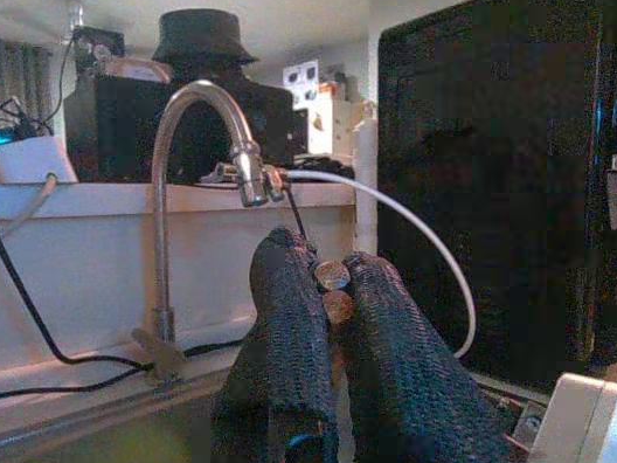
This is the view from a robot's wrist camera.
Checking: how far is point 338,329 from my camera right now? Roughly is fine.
0.09 m
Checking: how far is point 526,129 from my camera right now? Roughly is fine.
0.52 m
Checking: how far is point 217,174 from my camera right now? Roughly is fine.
0.39 m
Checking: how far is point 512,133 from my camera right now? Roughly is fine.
0.54 m
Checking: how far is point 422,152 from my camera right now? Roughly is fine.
0.63 m
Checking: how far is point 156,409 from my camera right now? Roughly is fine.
0.48 m
